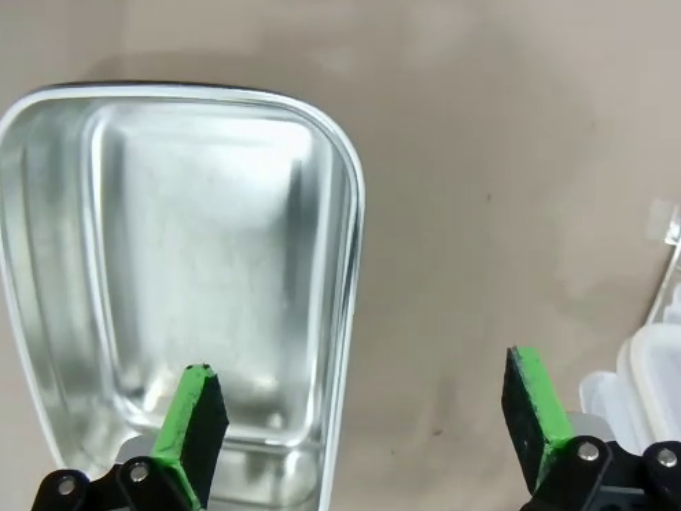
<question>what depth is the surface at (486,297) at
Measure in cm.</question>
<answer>about 21.0 centimetres</answer>
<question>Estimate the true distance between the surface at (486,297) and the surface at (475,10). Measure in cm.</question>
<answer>about 11.9 centimetres</answer>
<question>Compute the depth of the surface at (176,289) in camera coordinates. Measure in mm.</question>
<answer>about 217 millimetres</answer>
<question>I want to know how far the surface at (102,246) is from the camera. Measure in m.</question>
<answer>about 0.211 metres</answer>
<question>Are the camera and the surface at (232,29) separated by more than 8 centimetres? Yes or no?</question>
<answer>yes</answer>
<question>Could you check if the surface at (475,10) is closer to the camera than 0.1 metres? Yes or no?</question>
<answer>no</answer>
